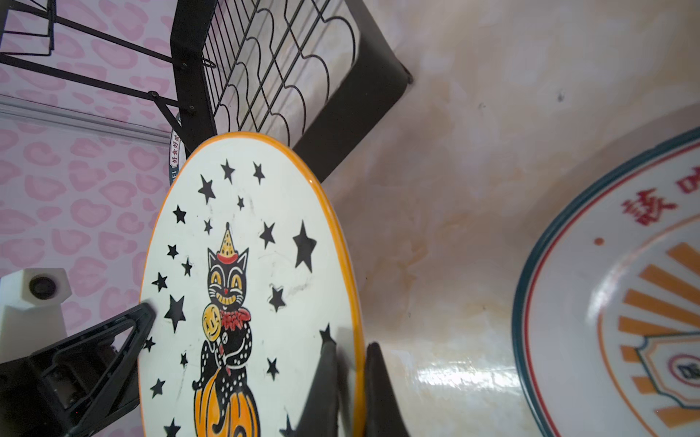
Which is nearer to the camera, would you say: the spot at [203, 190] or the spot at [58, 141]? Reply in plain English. It's the spot at [203, 190].
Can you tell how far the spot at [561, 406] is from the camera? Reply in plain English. About 11.9 cm.
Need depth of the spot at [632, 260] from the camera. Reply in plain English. Roughly 10.3 cm.
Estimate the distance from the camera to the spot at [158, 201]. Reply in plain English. It's about 72.8 cm away.
